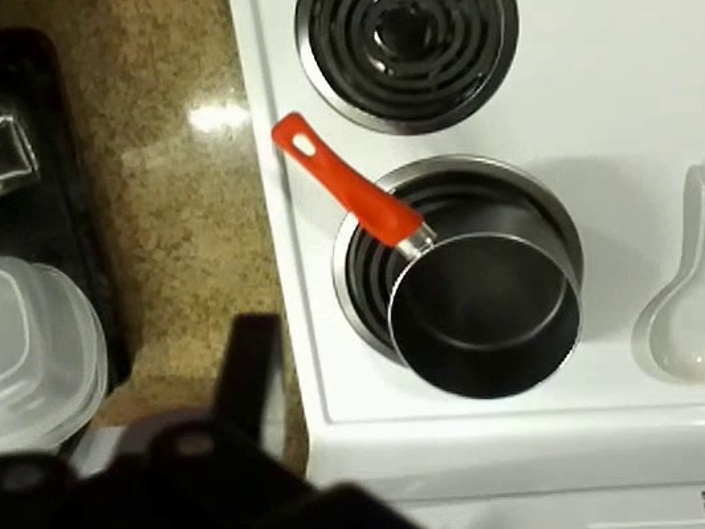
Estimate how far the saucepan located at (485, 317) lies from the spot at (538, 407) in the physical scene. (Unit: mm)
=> 136 millimeters
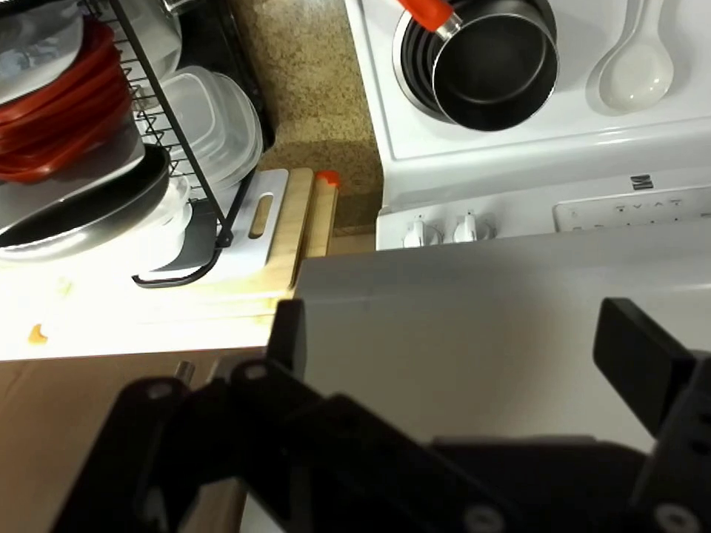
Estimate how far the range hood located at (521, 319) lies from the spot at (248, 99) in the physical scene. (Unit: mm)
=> 709 millimeters
